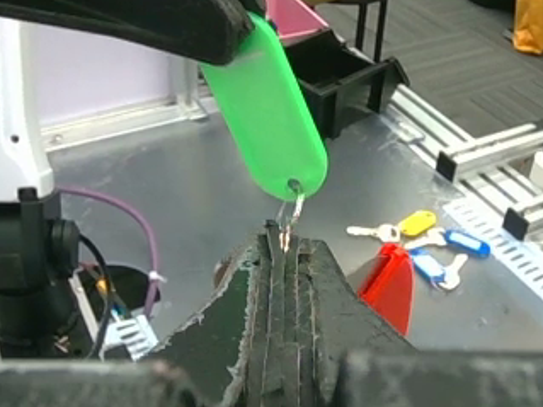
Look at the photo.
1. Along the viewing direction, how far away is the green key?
15.7cm
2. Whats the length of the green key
3.8cm
